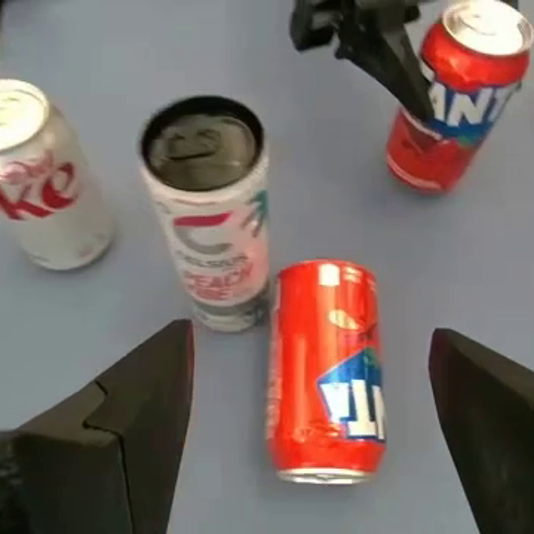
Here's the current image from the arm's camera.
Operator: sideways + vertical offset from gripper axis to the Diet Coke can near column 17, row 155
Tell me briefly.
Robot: The gripper should go 14.7 centimeters left and 2.4 centimeters up.
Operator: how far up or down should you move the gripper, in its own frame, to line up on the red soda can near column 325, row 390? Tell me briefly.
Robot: Move 8.8 centimeters down.
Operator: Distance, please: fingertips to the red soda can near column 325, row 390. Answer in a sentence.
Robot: The distance separating the red soda can near column 325, row 390 from the fingertips is 14.4 centimeters.
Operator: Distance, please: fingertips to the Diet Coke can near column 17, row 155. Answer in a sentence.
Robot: The distance separating the Diet Coke can near column 17, row 155 from the fingertips is 22.0 centimeters.
